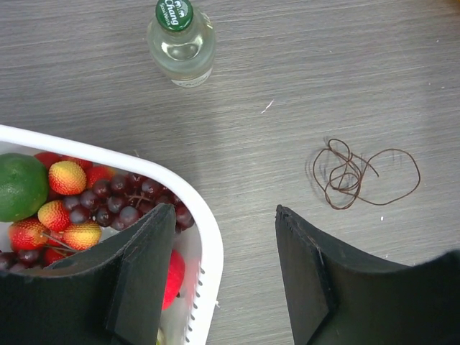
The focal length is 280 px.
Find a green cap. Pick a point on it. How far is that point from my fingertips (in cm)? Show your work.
Where the fingertips would meet: pixel (224, 208), depth ≈ 14.9 cm
Green cap: pixel (175, 14), depth ≈ 20.0 cm
Ahead = object depth - fingertip depth = 20.0 - 14.9 = 5.1 cm
Right of the fingertips ≈ -3.6 cm
Down from the fingertips ≈ -13.3 cm
Distance = sqrt(ahead^2 + right^2 + down^2) = sqrt(5.1^2 + (-3.6)^2 + (-13.3)^2) = 14.7 cm
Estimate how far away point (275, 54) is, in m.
0.373
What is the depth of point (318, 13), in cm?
37.0
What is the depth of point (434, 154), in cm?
41.2
